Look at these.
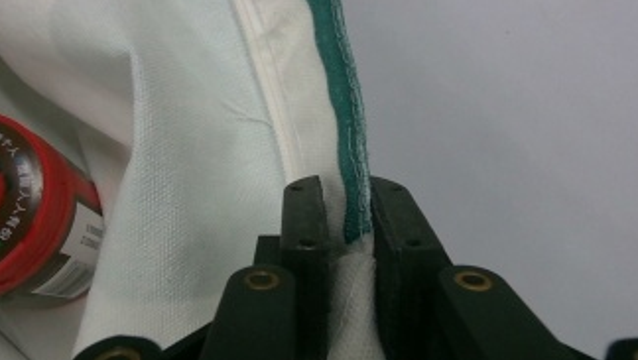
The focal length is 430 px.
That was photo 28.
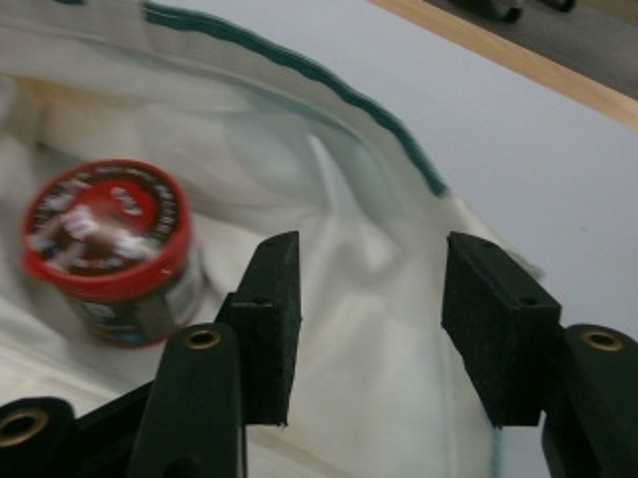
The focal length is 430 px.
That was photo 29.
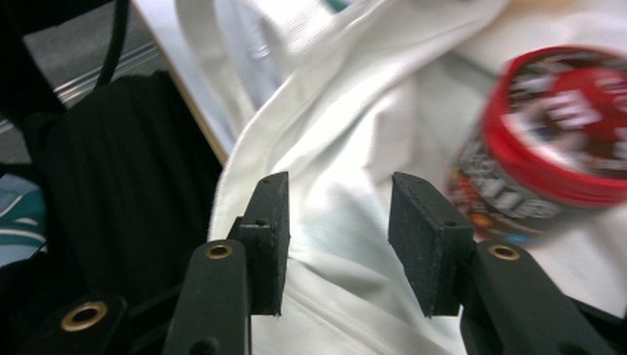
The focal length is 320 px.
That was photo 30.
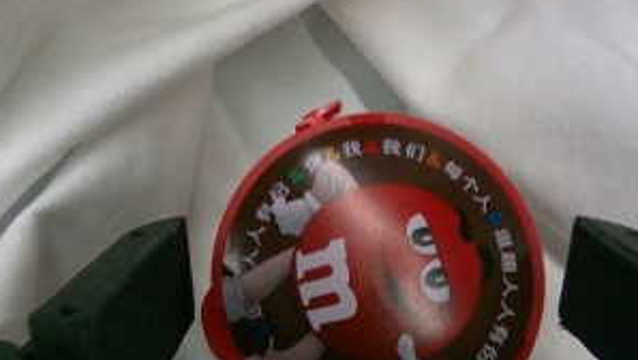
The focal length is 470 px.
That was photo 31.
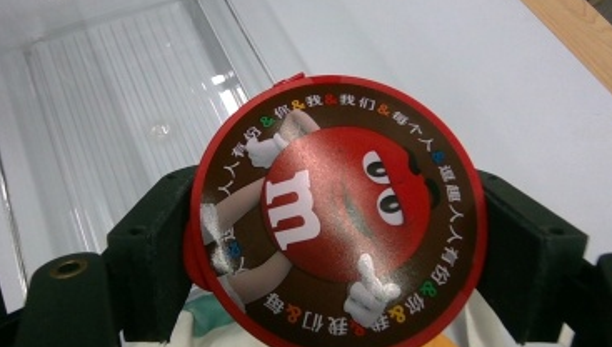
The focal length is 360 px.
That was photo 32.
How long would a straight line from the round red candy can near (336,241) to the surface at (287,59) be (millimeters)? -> 259 millimeters
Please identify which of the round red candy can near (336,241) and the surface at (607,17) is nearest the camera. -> the round red candy can near (336,241)
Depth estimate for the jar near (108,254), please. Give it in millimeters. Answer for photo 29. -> 170 millimeters
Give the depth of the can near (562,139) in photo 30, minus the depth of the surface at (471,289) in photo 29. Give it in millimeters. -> 21 millimeters
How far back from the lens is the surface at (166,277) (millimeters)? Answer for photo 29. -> 185 millimeters
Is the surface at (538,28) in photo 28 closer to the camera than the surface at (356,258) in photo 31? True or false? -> false
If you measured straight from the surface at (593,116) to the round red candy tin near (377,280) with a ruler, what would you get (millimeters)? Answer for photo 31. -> 76 millimeters
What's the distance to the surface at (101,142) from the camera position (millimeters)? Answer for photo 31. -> 115 millimeters
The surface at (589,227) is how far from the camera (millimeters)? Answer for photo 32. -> 279 millimeters
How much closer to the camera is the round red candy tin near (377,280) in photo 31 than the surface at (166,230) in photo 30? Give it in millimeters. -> 185 millimeters
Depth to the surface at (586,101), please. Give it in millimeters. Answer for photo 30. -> 110 millimeters
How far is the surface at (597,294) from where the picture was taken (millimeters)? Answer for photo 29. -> 280 millimeters
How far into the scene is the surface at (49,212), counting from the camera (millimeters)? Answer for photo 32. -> 246 millimeters
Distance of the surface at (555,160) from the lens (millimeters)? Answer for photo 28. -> 238 millimeters
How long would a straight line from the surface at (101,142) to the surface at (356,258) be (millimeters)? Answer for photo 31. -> 71 millimeters
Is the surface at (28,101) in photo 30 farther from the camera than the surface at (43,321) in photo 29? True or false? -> true
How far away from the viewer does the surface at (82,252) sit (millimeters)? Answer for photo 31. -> 118 millimeters
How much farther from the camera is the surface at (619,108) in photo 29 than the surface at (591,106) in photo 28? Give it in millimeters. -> 192 millimeters
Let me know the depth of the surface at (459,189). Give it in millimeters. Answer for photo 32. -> 84 millimeters
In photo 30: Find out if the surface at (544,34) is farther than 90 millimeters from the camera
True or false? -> true
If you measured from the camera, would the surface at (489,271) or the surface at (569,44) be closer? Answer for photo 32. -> the surface at (489,271)
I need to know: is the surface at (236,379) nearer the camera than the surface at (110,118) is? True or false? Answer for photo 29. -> true
